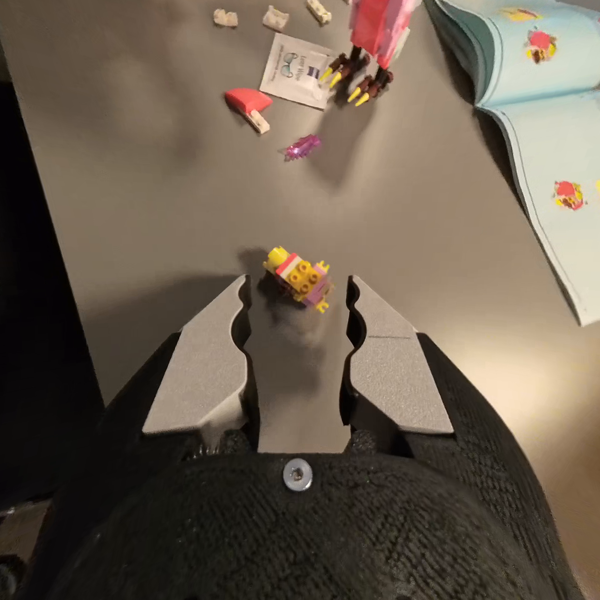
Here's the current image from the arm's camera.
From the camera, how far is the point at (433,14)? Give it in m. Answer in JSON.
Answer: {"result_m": 0.22}
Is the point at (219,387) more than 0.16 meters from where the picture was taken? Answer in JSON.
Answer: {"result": false}
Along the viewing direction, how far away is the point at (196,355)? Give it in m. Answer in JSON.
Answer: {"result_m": 0.08}
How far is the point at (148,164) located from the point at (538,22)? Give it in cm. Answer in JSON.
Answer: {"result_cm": 31}
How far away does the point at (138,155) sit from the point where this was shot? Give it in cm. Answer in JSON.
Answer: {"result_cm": 16}
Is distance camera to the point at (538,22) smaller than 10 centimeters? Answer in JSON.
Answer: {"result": false}
